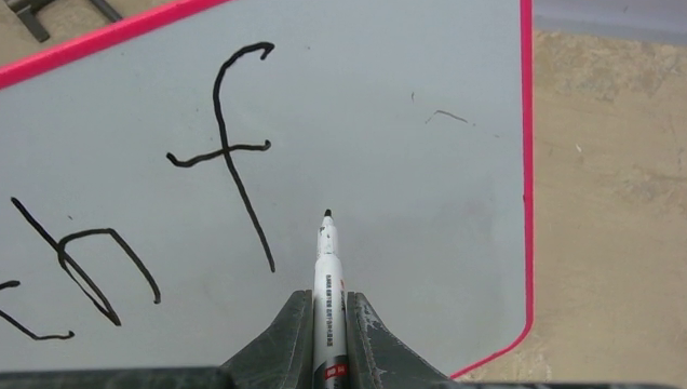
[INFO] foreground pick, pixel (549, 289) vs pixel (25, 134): pixel (25, 134)
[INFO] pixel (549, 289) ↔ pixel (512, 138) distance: 20cm
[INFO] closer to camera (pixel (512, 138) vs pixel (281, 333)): pixel (281, 333)
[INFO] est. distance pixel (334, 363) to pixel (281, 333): 2cm
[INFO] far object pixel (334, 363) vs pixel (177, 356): pixel (177, 356)
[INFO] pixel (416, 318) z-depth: 28cm
